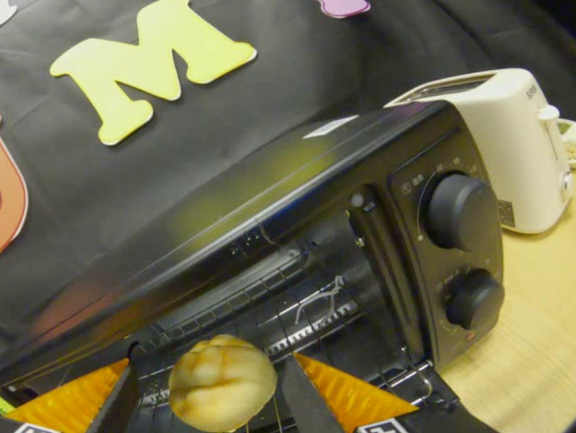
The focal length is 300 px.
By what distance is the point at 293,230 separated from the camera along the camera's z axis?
0.325ft

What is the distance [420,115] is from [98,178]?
0.504 m

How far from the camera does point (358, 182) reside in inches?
3.98

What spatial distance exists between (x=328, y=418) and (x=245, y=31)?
0.653 meters

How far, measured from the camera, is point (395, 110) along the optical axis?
13.8 centimetres

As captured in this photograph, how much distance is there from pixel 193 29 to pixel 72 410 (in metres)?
0.679

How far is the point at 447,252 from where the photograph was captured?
0.396 feet

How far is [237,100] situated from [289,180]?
434 mm

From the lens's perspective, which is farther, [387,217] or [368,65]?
[368,65]

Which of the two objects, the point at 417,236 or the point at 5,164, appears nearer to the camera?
the point at 417,236

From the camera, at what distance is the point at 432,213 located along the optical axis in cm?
11.1

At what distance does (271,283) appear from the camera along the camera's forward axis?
325mm

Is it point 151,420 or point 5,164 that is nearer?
point 151,420

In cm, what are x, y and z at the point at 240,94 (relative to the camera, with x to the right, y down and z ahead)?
(-6.8, -24.5, 48.5)

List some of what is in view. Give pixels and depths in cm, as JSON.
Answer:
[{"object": "bun", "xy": [221, 383], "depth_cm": 12.4}]

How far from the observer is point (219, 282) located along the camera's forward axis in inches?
3.84

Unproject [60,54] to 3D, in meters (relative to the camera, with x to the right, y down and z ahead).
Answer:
(-0.450, -0.443, 0.429)

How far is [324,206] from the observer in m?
0.100
